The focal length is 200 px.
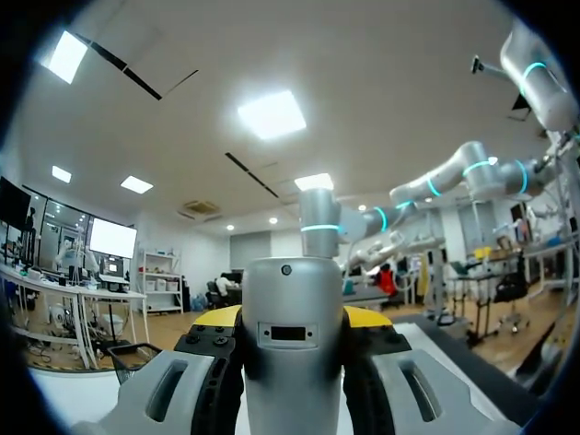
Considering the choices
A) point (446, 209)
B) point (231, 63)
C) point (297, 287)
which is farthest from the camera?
point (446, 209)

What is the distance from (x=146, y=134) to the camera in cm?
186.4

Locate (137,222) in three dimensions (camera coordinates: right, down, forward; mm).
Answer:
(-3806, 88, 3782)

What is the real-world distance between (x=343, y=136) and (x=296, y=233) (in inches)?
132.67

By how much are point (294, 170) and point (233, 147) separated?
108.8 centimetres

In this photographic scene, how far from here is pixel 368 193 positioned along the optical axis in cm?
386.2

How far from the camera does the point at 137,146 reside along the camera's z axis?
6.654ft

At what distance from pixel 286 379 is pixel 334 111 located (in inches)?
92.29

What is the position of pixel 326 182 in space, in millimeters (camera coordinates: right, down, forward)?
(659, -649, 3481)

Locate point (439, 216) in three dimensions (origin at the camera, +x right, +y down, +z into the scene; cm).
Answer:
(416.1, -7.7, 428.4)

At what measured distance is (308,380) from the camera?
61 millimetres

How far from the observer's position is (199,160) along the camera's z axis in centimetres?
264.9

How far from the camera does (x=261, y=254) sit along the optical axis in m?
5.474

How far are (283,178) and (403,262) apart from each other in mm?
3547

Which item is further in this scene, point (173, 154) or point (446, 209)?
point (446, 209)

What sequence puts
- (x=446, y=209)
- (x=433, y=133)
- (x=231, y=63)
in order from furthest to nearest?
(x=446, y=209) > (x=433, y=133) > (x=231, y=63)

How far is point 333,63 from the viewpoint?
4.405ft

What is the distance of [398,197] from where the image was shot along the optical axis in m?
0.733

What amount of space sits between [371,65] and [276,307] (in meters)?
2.075

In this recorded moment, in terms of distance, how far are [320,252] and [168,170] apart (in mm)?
3212

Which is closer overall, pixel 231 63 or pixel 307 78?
pixel 231 63

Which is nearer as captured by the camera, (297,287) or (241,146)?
(297,287)

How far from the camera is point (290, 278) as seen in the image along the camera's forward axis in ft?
0.247
